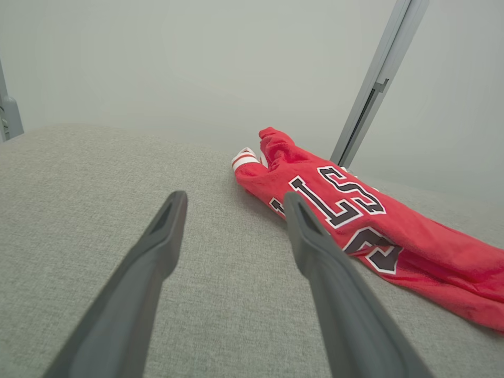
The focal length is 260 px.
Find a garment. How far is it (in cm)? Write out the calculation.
Location: (430, 259)
Opposite edges: (392, 283), (426, 218)
Span in the image = √((426 − 392)² + (283 − 218)²) = 73 px
Actual span ≈ 7.1 cm
Distance = focal length × actual span ÷ span in the image = 260 × 7.1 ÷ 73 = 25.3 cm
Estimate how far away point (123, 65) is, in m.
0.669
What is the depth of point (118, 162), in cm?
33.4
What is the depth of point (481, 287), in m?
0.230
